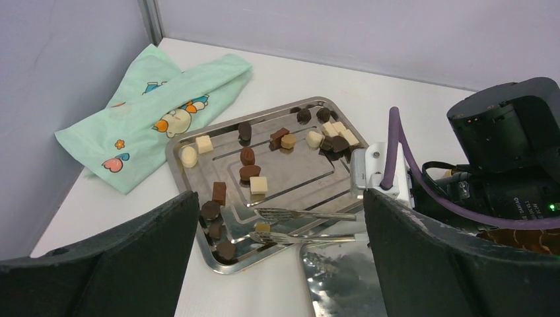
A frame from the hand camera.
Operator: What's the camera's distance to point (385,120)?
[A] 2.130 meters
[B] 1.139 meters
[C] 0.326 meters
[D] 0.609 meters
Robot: D
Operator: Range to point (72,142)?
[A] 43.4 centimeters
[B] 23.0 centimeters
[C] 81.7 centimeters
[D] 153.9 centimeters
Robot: A
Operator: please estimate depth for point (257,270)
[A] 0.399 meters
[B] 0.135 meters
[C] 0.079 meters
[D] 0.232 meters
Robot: A
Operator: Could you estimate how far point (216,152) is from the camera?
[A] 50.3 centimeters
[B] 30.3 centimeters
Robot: A
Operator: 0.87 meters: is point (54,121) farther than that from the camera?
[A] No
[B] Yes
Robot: A
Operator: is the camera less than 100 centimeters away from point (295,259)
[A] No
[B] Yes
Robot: B
